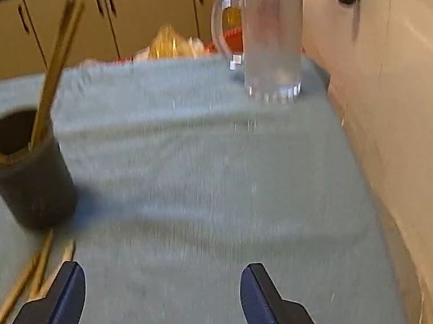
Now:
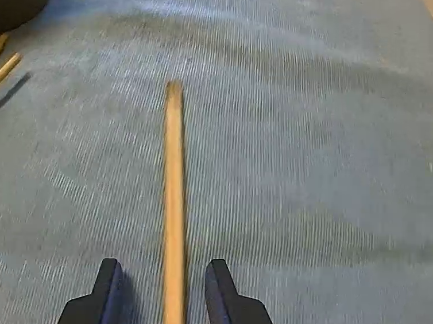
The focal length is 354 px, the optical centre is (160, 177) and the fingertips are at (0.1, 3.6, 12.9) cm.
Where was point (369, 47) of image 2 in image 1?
[297, 218]
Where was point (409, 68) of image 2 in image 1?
[324, 229]
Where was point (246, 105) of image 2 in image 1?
[209, 279]
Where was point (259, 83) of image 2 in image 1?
[217, 263]
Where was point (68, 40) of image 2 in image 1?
[96, 239]
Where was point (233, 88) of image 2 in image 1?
[201, 269]
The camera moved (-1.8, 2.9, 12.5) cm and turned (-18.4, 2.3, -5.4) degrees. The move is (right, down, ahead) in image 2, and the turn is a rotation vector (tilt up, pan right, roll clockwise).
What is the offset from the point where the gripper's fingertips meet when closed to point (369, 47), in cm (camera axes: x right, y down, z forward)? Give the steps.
Match in image 1: (297, 218)
Lens distortion: too large to triangulate
Estimated depth ≈ 18.1 cm
Right of the camera ≈ 13.0 cm
Down from the camera ≈ -8.1 cm
From the fingertips = (right, down, depth) - fingertips = (13.0, -8.1, 18.1) - (0.1, 3.6, 12.9) = (12.9, -11.7, 5.2) cm
Would the fingertips close on that exact spot? no
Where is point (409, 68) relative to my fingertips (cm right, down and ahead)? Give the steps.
Match in image 1: (324, 229)
Lens distortion: too large to triangulate
Estimated depth ≈ 17.3 cm
Right of the camera ≈ 15.5 cm
Down from the camera ≈ -6.9 cm
From the fingertips = (right, down, depth) - fingertips = (15.5, -6.9, 17.3) - (0.1, 3.6, 12.9) = (15.4, -10.5, 4.4) cm
Would the fingertips close on that exact spot? no
